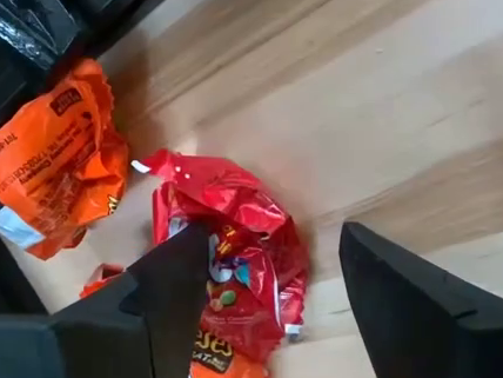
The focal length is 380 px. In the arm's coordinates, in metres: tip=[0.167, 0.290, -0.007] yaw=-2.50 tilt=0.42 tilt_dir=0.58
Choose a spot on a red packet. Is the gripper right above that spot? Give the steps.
Red packet: at (221, 244)
Where the gripper would land: (280, 242)
Error right in the image ≈ -0.011 m
Error up in the image ≈ 0.005 m
Image right, in the arm's axes = (cos(yaw), sin(yaw)) = (cos(-2.50), sin(-2.50)) = (-0.801, -0.598)
Image up, in the arm's axes = (-sin(yaw), cos(yaw)) = (0.598, -0.801)
Move = error right · image right + error up · image up = -0.011 · (-0.801, -0.598) + 0.005 · (0.598, -0.801) = (0.012, 0.003) m
Goal = tip + move = (0.167, 0.290) + (0.012, 0.003) = (0.179, 0.293) m
Distance to move = √(0.012² + 0.003²) = 0.012 m
Lined up (within 0.02 m)? 0.012 < 0.02, so yes
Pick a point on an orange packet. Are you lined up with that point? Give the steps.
Orange packet: at (45, 161)
Where the gripper would land: (280, 242)
Error right in the image ≈ -0.055 m
Error up in the image ≈ 0.025 m
Image right, in the arm's axes = (cos(yaw), sin(yaw)) = (cos(-2.50), sin(-2.50)) = (-0.801, -0.598)
Image up, in the arm's axes = (-sin(yaw), cos(yaw)) = (0.598, -0.801)
Move = error right · image right + error up · image up = -0.055 · (-0.801, -0.598) + 0.025 · (0.598, -0.801) = (0.059, 0.013) m
Goal = tip + move = (0.167, 0.290) + (0.059, 0.013) = (0.226, 0.303) m
Distance to move = √(0.059² + 0.013²) = 0.060 m
Lined up (within 0.02 m)? 0.060 ≥ 0.02, so no
